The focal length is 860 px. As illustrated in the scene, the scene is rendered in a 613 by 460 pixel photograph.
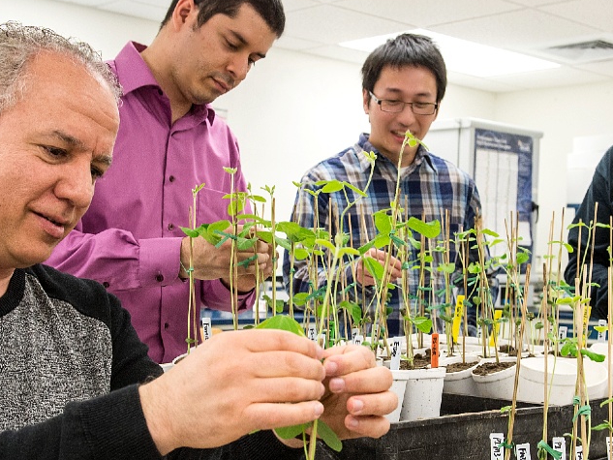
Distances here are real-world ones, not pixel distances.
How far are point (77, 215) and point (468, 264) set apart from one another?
1.12 m

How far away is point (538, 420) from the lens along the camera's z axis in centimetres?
121

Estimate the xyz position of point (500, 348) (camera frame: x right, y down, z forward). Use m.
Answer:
(0.39, 0.24, 1.71)

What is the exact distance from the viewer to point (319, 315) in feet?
4.36

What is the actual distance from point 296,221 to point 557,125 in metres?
6.52

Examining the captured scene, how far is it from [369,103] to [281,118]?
4.28 metres

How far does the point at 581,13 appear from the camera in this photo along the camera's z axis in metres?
5.12

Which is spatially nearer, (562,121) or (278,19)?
(278,19)

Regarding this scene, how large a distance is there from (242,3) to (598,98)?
6427 mm

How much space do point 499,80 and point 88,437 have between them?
285 inches

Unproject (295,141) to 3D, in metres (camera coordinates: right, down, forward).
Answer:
(-0.08, -0.67, 6.56)

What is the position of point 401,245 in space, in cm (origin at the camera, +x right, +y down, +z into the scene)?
(16, 3, 145)

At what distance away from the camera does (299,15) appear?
5.48m

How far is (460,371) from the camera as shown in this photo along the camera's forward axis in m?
1.41

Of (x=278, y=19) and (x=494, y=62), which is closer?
(x=278, y=19)

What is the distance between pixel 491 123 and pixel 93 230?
14.4 feet

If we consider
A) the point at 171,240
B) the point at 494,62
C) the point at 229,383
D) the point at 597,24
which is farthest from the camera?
the point at 494,62

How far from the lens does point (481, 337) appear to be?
5.75 ft

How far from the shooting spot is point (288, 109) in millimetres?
6519

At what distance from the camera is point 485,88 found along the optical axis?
315 inches

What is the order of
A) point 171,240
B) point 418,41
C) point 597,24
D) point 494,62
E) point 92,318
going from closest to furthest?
point 92,318 → point 171,240 → point 418,41 → point 597,24 → point 494,62

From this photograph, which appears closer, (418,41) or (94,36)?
(418,41)

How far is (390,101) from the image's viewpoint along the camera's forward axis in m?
2.16
